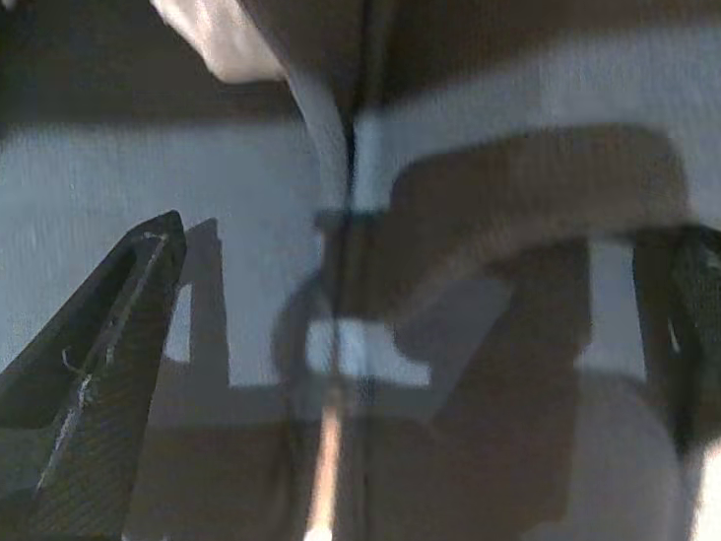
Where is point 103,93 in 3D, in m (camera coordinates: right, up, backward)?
(-0.052, 0.036, -0.131)

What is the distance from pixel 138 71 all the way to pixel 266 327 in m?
0.06

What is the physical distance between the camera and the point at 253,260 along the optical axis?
0.13 metres

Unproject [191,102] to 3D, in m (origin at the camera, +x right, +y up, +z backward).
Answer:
(-0.035, 0.035, -0.131)

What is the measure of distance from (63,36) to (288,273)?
0.07 metres

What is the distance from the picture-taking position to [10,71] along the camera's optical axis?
13.1cm

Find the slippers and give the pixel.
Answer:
(385, 196)

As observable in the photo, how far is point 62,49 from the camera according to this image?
131 millimetres

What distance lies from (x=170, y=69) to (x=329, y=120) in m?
0.04

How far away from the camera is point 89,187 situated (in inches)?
5.11

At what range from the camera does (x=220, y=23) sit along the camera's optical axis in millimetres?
123

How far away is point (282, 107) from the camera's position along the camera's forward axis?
0.434ft

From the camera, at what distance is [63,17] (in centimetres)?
13.1

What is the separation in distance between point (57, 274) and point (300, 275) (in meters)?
0.05

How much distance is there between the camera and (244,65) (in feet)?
0.42
